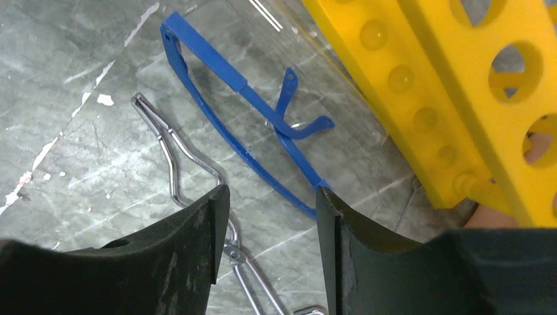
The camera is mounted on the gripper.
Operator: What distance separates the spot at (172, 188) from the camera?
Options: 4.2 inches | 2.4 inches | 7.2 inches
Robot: 7.2 inches
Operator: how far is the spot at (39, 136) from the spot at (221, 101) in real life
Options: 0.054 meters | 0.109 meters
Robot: 0.109 meters
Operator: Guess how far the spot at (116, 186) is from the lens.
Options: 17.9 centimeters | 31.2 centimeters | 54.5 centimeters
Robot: 17.9 centimeters
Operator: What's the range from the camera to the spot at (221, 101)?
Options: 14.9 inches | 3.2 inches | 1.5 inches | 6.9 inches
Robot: 6.9 inches
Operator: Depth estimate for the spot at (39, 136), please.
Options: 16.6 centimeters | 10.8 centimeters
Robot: 16.6 centimeters
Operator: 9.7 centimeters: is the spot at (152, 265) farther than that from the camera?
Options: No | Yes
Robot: No
